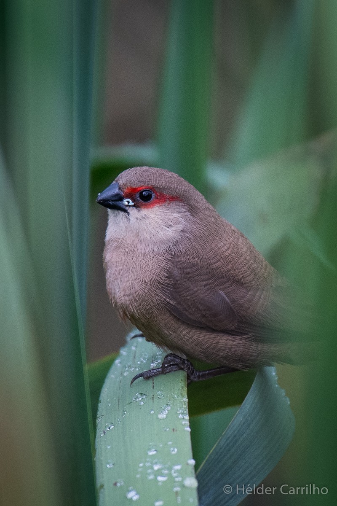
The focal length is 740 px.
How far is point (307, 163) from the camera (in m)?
0.180
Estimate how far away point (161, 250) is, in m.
0.181
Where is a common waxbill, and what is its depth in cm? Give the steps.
Position in the image: (191, 278)
Opposite edges: (112, 184), (265, 364)
Apparent span = √((265 - 112)² + (364 - 184)²) = 236 px
True span ≈ 5.8 cm
Distance = focal length · true span / apparent span = 740 · 5.8 / 236 = 18.2 cm
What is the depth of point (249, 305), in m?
0.181
